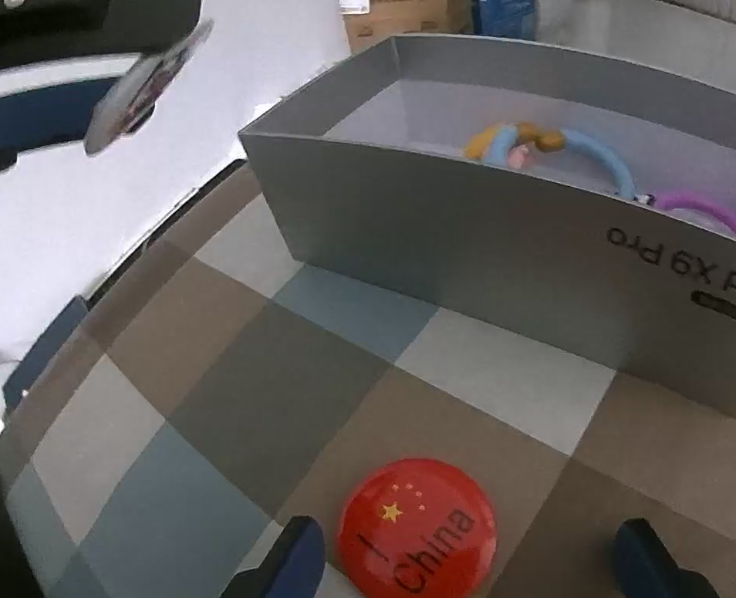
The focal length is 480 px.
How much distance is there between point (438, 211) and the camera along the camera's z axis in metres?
0.130

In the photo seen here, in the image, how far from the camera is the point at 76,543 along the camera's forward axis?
0.461 feet

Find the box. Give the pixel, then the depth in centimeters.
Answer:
(537, 263), 12.1 centimeters

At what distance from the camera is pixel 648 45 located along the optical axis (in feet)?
4.179

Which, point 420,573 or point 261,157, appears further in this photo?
point 261,157

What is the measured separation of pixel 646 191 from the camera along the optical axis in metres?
0.174

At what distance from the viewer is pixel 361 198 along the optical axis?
14.5 cm

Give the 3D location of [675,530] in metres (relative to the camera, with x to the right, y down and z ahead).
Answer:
(0.079, 0.059, 0.094)

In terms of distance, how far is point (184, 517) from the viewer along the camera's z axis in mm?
137

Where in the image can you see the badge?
(147, 86)

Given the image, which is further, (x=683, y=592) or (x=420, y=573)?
(x=420, y=573)

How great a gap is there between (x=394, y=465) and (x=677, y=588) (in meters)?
0.080

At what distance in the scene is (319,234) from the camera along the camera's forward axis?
17.4 cm

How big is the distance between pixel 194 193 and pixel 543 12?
43.20 inches

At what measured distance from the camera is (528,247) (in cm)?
11.9

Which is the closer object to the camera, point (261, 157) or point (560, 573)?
point (560, 573)

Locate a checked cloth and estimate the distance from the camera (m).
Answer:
(244,356), 0.174 m

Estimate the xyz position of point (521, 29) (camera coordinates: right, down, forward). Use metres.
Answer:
(0.379, -0.794, 1.161)

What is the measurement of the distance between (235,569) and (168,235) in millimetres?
183

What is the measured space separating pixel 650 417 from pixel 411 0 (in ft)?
3.474
